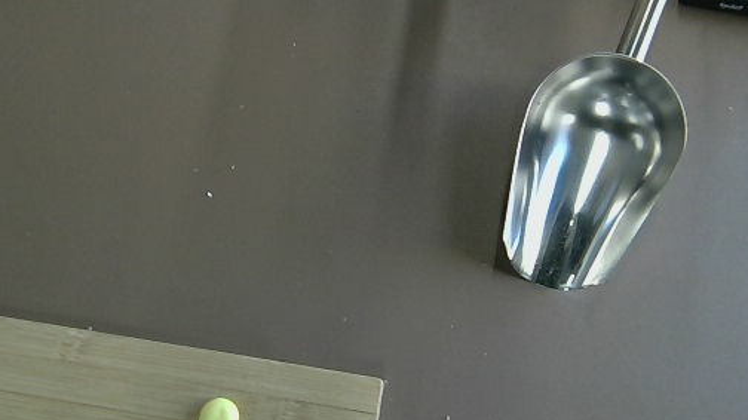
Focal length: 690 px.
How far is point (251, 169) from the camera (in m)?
0.45
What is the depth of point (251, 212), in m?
0.44
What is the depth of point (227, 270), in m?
0.43
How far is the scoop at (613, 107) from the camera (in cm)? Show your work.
Physical size ≈ 9.2 cm
Endpoints: (549, 76), (685, 143)
Apparent size = √((685 − 549)² + (143 − 76)²) = 152 px
Distance from the camera = focal length × physical size / apparent size = 690 × 9.2 / 152 = 41.8 cm
